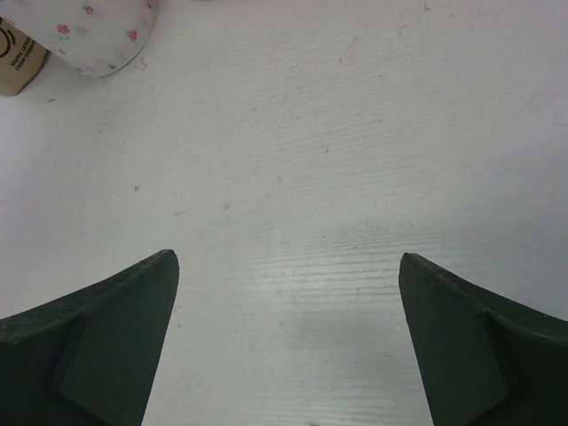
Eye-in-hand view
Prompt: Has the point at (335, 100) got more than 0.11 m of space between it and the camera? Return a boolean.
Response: True

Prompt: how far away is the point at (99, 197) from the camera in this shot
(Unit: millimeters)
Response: 338 mm

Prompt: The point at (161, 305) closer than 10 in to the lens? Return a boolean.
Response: True

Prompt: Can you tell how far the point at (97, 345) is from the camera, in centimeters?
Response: 8.9 cm

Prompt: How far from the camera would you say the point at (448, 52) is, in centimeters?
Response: 23.7 cm

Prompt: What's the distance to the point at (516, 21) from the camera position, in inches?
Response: 8.8 in

